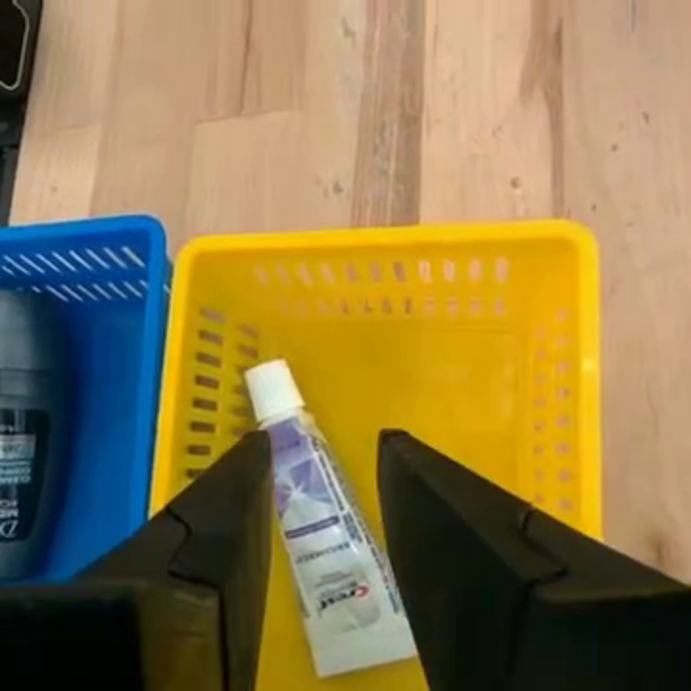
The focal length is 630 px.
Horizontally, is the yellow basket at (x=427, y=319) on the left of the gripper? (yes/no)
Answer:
no
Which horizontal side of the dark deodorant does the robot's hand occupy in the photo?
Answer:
right
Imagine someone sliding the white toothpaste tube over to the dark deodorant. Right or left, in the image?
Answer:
left
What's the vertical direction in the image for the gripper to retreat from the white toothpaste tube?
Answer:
up
